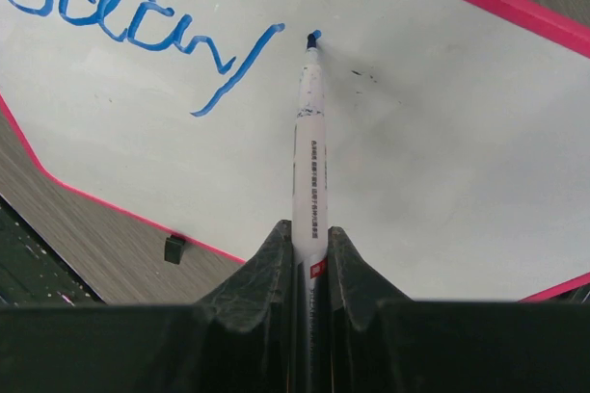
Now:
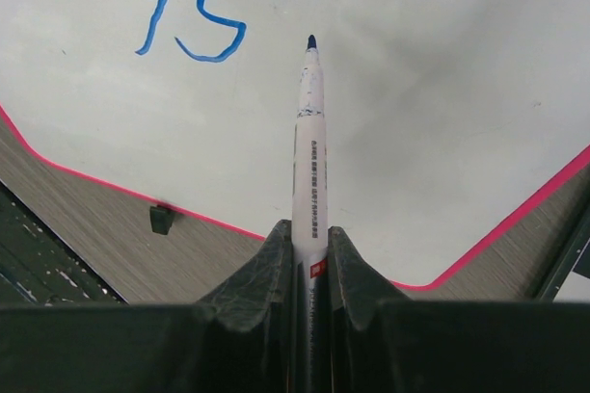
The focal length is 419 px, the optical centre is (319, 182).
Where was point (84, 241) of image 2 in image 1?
[90, 265]
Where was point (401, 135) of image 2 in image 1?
[452, 217]
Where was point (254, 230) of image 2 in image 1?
hidden
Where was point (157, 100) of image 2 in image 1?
[203, 155]
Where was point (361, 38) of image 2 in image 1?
[438, 139]
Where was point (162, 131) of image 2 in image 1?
[199, 180]
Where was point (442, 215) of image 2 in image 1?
[473, 282]
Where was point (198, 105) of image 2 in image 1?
[246, 165]
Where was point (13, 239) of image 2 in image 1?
[13, 259]
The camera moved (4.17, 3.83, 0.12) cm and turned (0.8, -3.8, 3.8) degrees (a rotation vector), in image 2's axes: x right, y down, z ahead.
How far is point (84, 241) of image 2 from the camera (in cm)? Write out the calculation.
In image 1: (90, 265)
Lens distortion: small
Without the rotation = (90, 265) rotated by (-0.8, 3.8, -3.8) degrees = (130, 282)
Shift in x = 130 - 84 = 46 px
Pixels from centre = 130 - 319 = -189 px
Depth = (focal length * move right - pixels from centre * move ahead) / shift = (419 * 4.17 - (-189) * 0.12) / 46 = (1747.23 - (-22.68)) / 46 = 1769.91 / 46 = 38.5 cm
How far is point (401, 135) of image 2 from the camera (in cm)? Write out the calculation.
In image 1: (452, 217)
Lens distortion: small
Without the rotation = (452, 217) rotated by (-0.8, 3.8, -3.8) degrees = (486, 214)
Shift in x = 486 - 401 = 85 px
Pixels from centre = 486 - 319 = 167 px
Depth = (focal length * move right - pixels from centre * move ahead) / shift = (419 * 4.17 - 167 * 0.12) / 85 = (1747.23 - 20.04) / 85 = 1727.19 / 85 = 20.3 cm
